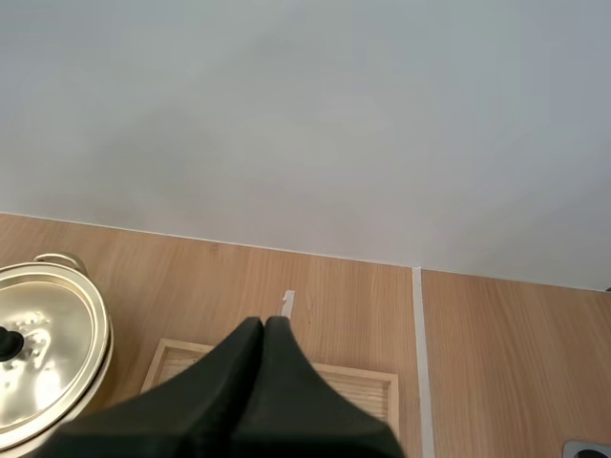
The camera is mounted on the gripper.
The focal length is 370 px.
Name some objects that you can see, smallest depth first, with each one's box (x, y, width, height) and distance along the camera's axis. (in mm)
1. gold metal pot: [0, 253, 114, 205]; 347 mm
2. wooden tray: [141, 339, 258, 100]; 394 mm

